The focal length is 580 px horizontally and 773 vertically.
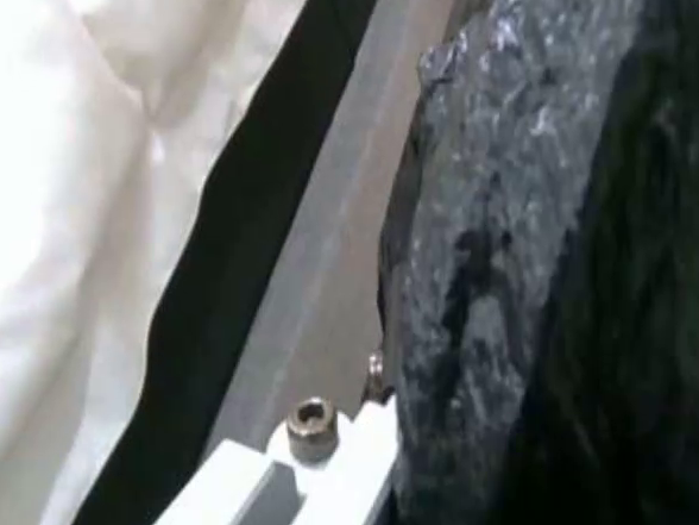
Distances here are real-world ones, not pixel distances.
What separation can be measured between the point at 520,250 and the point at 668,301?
17mm

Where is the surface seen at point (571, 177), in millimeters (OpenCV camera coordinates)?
(23, -7, 58)

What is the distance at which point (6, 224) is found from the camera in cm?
20.6

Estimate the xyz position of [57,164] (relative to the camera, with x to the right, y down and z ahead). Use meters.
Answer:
(-0.105, -0.027, 0.226)

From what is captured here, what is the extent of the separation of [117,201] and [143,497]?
11.9 cm

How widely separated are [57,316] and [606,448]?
0.690 ft

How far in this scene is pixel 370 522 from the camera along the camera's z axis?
73 millimetres

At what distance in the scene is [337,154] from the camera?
48.0cm

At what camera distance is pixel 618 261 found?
0.190ft

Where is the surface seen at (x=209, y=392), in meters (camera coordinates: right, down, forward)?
(-0.081, 0.057, 0.356)

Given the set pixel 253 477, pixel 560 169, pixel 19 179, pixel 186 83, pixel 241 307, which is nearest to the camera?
pixel 560 169

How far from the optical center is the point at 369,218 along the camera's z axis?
480 mm

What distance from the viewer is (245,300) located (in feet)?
1.271

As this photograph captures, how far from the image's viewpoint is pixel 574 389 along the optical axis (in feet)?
0.199

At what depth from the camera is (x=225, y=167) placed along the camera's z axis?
1.221ft

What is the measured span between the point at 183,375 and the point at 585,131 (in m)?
0.308

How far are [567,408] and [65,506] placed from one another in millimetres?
231

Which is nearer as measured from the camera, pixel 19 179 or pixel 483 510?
pixel 483 510

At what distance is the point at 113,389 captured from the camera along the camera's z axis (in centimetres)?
25.8

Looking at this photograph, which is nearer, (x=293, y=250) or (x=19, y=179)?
(x=19, y=179)

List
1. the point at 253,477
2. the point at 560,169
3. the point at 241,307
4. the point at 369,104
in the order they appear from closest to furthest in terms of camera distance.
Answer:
the point at 560,169 → the point at 253,477 → the point at 241,307 → the point at 369,104

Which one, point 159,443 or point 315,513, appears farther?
point 159,443

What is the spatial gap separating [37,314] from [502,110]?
0.646 feet
